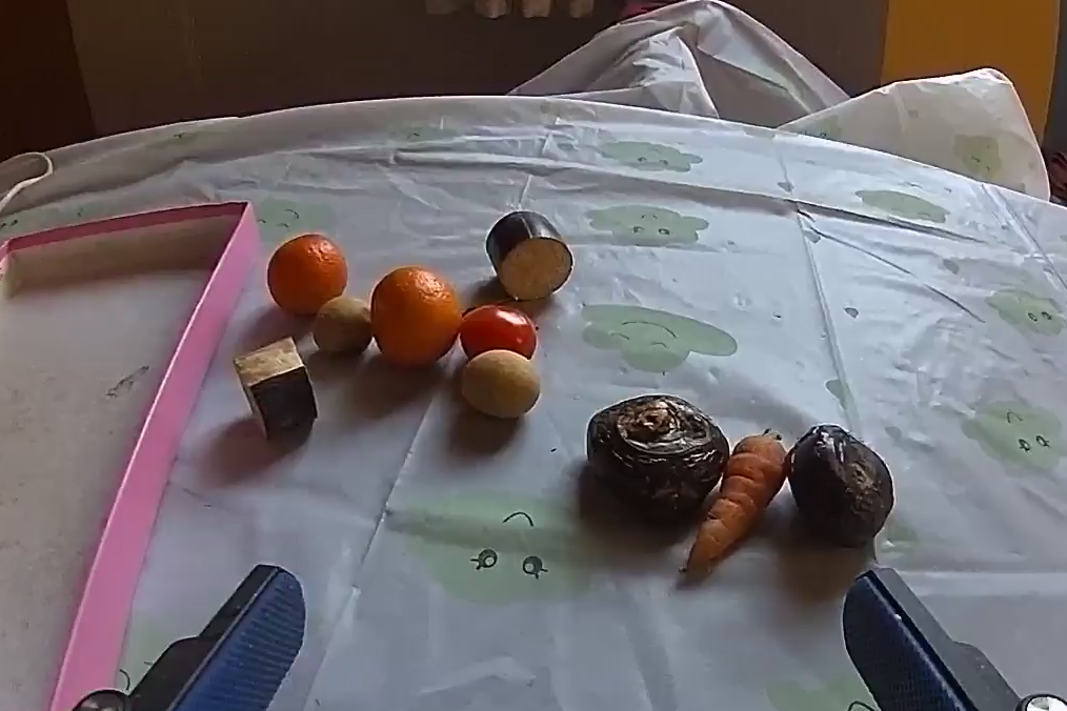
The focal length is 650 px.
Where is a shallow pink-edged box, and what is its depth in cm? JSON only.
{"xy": [42, 408], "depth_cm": 22.6}
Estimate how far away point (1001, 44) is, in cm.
85.7
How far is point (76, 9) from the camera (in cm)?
111.0
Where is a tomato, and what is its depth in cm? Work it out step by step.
Location: (486, 327)
Opposite edges: (460, 332), (535, 331)
Span in the image = sqrt((535 - 460)**2 + (332 - 331)**2) = 75 px
Real span ~ 3.0 cm
Distance = focal length * real span / span in the image = 650 * 3.0 / 75 = 26.0 cm
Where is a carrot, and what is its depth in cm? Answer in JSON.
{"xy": [756, 470], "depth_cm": 20.8}
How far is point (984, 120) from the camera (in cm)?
53.7
